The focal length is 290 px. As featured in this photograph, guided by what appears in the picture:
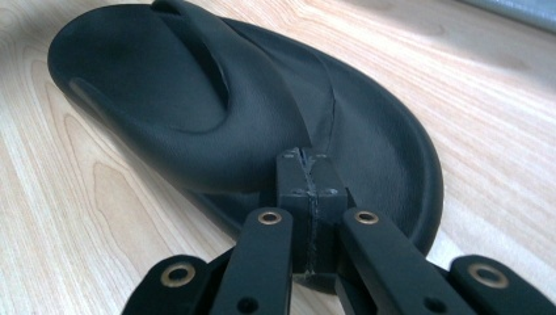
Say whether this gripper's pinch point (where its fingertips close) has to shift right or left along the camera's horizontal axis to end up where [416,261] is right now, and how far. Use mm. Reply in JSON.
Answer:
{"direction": "right", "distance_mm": 19}

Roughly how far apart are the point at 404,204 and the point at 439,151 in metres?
0.052

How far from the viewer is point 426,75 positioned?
17.2 centimetres

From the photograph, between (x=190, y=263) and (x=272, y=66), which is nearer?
(x=190, y=263)

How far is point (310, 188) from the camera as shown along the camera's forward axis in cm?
8.0

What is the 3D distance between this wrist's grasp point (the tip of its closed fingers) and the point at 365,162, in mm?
38

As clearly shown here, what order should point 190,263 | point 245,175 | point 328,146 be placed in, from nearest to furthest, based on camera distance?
point 190,263 < point 245,175 < point 328,146

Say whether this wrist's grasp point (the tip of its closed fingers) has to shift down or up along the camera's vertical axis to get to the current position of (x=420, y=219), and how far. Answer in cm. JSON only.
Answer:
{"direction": "down", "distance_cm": 1.7}

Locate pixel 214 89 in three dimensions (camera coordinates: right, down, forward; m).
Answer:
(-0.036, -0.038, 0.162)

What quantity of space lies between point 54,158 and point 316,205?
20.1 cm

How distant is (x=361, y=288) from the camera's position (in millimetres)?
66

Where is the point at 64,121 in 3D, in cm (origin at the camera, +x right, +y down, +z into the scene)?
(-15.6, -2.6, 20.8)

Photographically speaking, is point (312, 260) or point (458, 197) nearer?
point (312, 260)

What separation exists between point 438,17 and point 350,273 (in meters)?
0.195

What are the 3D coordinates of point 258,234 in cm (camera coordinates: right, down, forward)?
(-0.4, 1.8, 6.6)

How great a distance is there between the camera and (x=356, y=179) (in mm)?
127

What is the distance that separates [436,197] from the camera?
0.115m

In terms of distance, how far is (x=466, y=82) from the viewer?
165mm

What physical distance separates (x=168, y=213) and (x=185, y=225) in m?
0.013

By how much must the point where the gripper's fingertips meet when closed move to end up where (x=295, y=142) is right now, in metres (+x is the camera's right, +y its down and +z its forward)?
(-0.001, -0.013, 0.009)

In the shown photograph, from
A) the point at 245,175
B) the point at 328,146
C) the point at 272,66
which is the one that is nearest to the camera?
the point at 245,175

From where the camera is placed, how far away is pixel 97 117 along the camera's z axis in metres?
0.198

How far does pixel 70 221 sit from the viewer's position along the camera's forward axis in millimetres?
168

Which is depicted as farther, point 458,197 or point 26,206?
point 26,206

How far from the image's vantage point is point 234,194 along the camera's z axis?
0.127 m

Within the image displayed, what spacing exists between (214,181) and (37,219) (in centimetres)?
13.4

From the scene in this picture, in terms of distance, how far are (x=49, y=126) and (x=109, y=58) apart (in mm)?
72
